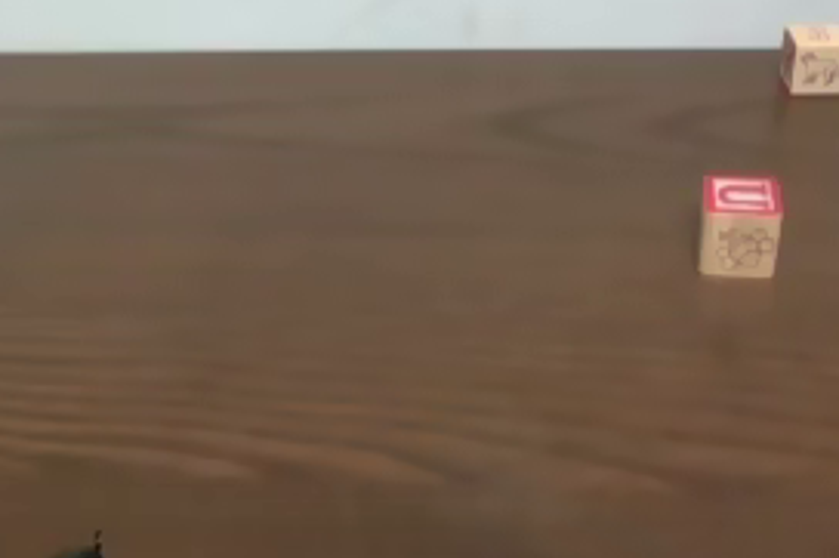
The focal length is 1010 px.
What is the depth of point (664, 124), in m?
0.517
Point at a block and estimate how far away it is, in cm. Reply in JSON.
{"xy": [738, 198], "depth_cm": 39.6}
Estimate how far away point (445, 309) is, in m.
0.395
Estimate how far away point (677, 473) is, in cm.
32.0
